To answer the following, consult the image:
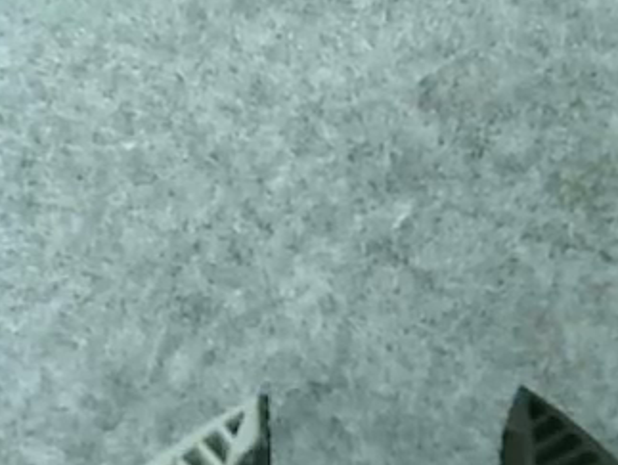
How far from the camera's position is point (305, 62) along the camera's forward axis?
0.513 ft

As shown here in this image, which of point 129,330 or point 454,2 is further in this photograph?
point 454,2

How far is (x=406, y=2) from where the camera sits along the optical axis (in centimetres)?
16.2

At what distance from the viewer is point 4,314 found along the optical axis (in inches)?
5.53

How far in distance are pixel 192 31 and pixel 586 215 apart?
0.079 meters

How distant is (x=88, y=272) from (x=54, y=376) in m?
0.018

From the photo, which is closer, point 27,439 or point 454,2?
point 27,439

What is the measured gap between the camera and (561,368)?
0.153 meters

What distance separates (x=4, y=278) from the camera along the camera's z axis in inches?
5.57

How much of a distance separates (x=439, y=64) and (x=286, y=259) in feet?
0.153

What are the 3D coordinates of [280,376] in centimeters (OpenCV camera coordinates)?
(-0.5, 2.4, 14.5)

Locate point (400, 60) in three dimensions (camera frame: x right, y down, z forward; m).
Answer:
(0.017, -0.031, 0.159)

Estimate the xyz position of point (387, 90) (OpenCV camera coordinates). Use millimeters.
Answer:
(14, -26, 158)

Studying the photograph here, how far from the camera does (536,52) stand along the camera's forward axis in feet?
0.539

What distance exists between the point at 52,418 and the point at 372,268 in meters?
0.058

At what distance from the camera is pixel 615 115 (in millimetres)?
165

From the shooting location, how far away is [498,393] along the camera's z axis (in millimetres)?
151

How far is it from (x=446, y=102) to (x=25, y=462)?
3.74 inches

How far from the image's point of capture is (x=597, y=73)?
0.166 m

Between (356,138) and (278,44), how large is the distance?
0.071ft
